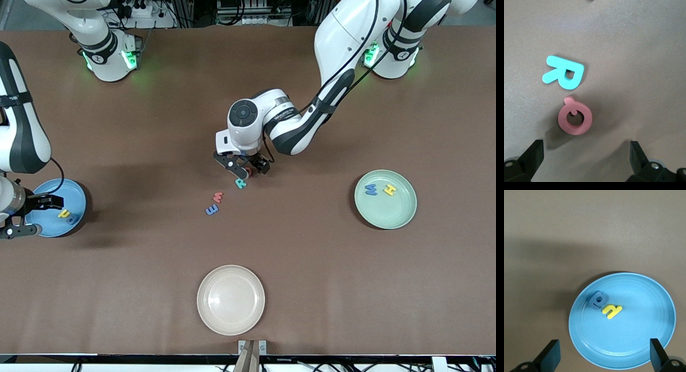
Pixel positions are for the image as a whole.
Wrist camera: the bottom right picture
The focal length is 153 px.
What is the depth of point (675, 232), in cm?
26.9
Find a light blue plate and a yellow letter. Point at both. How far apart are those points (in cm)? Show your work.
Light blue plate: at (646, 316), depth ≈ 30.0 cm
Yellow letter: at (611, 311), depth ≈ 28.5 cm
Gap in the image plane ≈ 6.7 cm
Depth gap = 30.0 - 28.5 = 1.5 cm
Straight-line distance = √(gap in the image plane² + depth gap²) = √(6.7² + 1.5²) = 6.9 cm
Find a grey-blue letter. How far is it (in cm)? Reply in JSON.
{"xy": [598, 299], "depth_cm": 27.8}
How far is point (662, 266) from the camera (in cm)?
28.3
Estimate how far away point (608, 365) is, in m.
0.30
